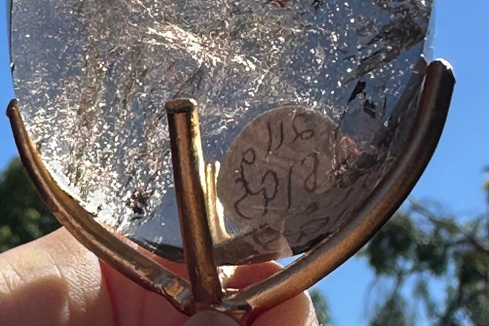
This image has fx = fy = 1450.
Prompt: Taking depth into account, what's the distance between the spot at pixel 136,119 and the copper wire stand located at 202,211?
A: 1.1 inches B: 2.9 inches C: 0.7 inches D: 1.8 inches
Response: C

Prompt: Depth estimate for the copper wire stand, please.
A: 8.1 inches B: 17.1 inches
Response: A

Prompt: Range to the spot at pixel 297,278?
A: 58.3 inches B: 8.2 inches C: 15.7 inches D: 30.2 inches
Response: B

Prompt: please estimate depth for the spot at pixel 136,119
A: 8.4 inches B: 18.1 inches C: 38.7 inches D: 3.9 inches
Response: A

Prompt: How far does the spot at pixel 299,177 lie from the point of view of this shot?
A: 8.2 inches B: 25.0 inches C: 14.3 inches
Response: A

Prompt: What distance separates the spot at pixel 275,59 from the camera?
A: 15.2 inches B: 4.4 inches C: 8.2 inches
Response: C

